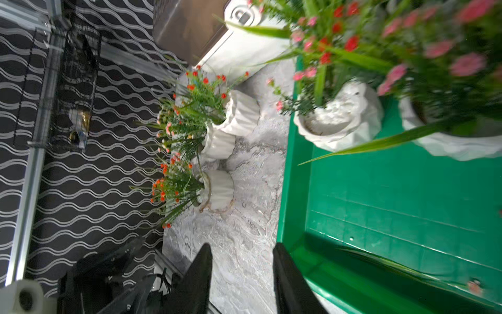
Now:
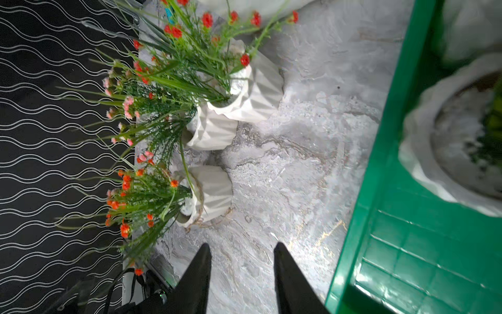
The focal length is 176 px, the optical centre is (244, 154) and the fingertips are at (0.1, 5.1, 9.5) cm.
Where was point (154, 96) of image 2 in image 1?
[182, 122]
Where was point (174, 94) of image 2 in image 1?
[193, 120]
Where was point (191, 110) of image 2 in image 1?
[204, 131]
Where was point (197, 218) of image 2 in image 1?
[207, 200]
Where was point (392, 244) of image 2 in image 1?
[325, 195]
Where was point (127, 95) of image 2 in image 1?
[168, 121]
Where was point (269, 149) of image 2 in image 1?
[254, 151]
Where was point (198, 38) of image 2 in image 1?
[202, 89]
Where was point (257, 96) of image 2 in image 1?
[239, 116]
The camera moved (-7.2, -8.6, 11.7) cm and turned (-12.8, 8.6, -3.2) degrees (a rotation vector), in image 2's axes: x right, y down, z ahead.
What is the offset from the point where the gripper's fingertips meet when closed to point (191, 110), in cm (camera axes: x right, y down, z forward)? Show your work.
Match in image 1: (204, 131)
Lens distortion: small
With the camera's turn undone = (204, 131) rotated by (12.8, -8.6, 3.2) degrees = (174, 84)
Shift in y = 84 - 110 = -26 px
Pixels from centre = 84 - 154 = -70 px
Depth = (focal length * move down - pixels from centre * move ahead) / shift = (176 * (-8.6) - (-70) * 11.7) / (-26) = (-1513.6 - (-819)) / (-26) = -694.6 / (-26) = 26.7 cm
Right of the camera ~ -7.9 cm
Down from the camera ~ -6.1 cm
Offset = (right, down, depth) - fingertips = (-7.9, -6.1, 26.7) - (0.1, 5.1, 9.5) = (-8.0, -11.2, 17.2) cm
Between the fingers? no
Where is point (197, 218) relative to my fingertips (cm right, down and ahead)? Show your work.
Match in image 1: (207, 200)
Lens distortion: small
With the camera's turn undone = (207, 200) rotated by (12.8, -8.6, 3.2) degrees = (178, 158)
Shift in y = 158 - 218 = -60 px
Pixels from centre = 158 - 154 = 4 px
Depth = (focal length * move down - pixels from centre * move ahead) / shift = (176 * (-8.6) - 4 * 11.7) / (-60) = (-1513.6 - 46.8) / (-60) = -1560.4 / (-60) = 26.0 cm
Right of the camera ~ -6.9 cm
Down from the camera ~ 8.8 cm
Offset = (right, down, depth) - fingertips = (-6.9, 8.8, 26.0) - (0.1, 5.1, 9.5) = (-7.0, 3.7, 16.5) cm
Between the fingers? no
